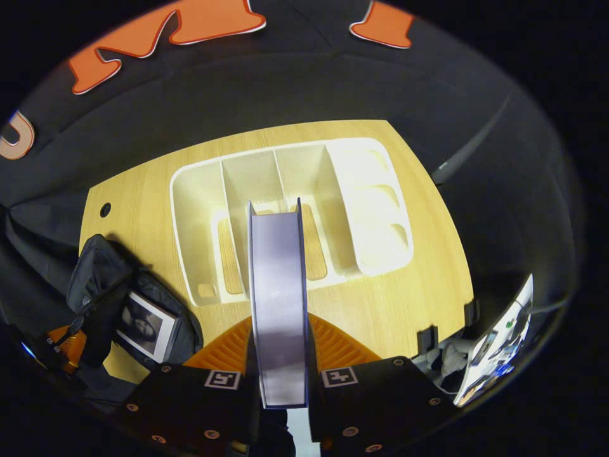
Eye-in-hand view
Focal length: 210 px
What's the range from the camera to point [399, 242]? approx. 29.9 cm
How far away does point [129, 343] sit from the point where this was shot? approx. 26.6 cm
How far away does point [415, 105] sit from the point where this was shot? approx. 48.6 cm
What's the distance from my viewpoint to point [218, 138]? approx. 49.9 cm
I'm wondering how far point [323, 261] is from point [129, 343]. approx. 52.2 cm
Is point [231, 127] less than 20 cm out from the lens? no
